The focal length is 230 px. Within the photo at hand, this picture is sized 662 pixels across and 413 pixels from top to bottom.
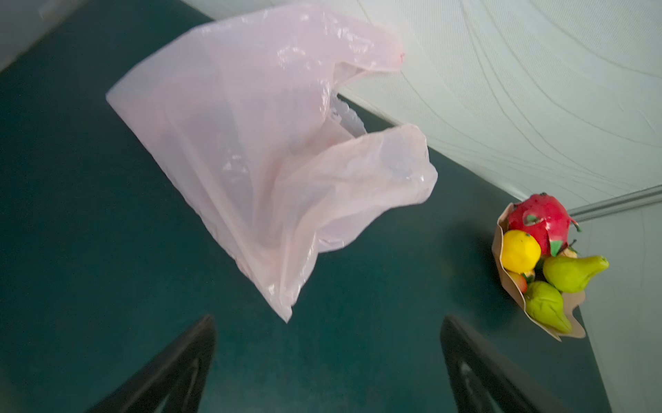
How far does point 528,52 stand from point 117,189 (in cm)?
58.9

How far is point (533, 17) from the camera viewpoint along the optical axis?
32.4 cm

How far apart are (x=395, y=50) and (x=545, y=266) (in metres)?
0.460

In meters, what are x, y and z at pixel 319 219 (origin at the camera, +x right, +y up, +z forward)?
(-0.009, -0.017, 0.230)

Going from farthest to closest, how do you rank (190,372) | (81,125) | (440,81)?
(440,81)
(81,125)
(190,372)

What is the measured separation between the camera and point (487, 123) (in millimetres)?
476

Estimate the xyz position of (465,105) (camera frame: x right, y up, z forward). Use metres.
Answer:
(0.268, 0.174, 0.450)

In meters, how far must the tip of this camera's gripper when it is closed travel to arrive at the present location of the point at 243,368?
0.209

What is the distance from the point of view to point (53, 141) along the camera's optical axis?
0.239 m

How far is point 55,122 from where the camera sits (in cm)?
24.5

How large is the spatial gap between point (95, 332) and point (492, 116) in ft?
2.137

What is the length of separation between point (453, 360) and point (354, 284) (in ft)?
0.835

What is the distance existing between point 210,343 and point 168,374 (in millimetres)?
24

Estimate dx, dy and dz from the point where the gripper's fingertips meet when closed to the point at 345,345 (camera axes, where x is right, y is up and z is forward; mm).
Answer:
(23, -124, 205)

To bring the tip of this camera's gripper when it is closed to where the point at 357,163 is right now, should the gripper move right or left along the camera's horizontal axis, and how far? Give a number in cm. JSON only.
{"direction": "right", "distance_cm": 3.9}

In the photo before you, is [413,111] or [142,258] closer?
[142,258]

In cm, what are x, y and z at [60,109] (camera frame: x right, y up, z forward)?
(-29.2, 9.3, 25.1)

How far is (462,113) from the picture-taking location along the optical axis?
46.5 cm

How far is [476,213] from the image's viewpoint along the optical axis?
20.83 inches

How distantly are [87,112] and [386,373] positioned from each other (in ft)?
1.548

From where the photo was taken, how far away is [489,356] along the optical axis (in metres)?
0.072

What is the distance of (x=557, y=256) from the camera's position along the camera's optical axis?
0.429 metres

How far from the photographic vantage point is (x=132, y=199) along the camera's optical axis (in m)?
0.251

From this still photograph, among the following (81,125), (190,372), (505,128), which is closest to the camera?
(190,372)

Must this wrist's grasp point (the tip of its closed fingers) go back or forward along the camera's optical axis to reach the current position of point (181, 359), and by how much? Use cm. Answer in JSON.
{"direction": "back", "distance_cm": 2.1}

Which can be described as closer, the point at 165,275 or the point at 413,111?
the point at 165,275
